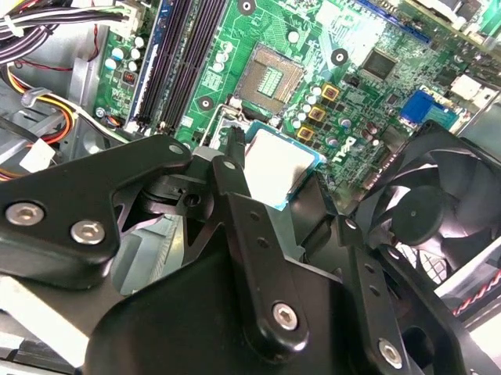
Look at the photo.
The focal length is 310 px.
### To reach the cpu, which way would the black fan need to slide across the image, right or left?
Left.

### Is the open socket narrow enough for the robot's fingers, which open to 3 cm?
No.

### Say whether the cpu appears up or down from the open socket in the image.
Down.

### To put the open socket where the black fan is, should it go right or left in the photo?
Right.

